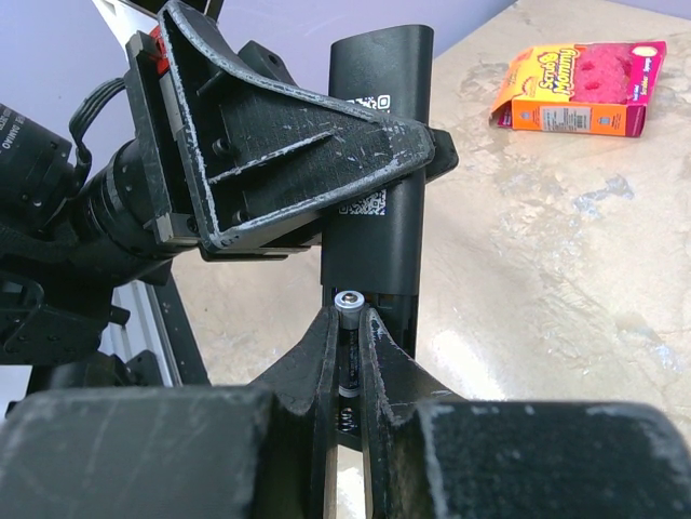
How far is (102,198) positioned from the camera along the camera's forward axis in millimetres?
194

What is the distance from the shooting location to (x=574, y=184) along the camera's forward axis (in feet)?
1.42

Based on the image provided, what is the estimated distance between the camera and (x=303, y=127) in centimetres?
14.8

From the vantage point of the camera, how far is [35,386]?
32.2cm

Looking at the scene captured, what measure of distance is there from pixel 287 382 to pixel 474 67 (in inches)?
24.40

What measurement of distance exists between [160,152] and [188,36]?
0.145 feet

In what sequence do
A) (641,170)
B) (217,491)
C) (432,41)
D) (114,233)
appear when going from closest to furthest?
(217,491) → (432,41) → (114,233) → (641,170)

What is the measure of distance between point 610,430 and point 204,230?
0.14m

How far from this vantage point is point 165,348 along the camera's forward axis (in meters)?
0.51

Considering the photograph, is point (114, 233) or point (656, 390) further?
point (656, 390)

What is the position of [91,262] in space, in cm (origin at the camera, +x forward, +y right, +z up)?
(21.6, -13.5, 0.2)

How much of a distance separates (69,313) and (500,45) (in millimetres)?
619

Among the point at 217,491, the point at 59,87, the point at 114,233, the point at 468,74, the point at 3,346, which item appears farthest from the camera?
the point at 468,74

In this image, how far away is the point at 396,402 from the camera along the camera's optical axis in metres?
0.07

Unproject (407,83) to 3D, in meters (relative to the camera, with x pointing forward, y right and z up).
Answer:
(0.138, 0.017, 0.059)

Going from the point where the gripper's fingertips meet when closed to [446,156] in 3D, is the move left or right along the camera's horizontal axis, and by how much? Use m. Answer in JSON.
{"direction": "right", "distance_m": 0.032}

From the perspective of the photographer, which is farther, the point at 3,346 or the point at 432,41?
the point at 3,346

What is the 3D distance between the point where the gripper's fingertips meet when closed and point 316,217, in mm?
37

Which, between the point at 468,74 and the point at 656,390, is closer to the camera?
the point at 656,390

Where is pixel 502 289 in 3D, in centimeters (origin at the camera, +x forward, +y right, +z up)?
(39.7, 13.9, -2.2)

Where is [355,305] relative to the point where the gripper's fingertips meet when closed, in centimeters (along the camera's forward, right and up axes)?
(-1.4, 0.2, 0.5)

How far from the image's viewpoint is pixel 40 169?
0.19 meters

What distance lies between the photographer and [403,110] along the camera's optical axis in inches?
5.48

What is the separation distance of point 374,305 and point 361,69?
8.0cm

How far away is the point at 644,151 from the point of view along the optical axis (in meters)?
0.42

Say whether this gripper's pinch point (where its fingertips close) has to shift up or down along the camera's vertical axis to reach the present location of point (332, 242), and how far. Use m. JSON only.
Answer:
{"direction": "up", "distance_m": 0.026}

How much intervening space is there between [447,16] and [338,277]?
642 millimetres
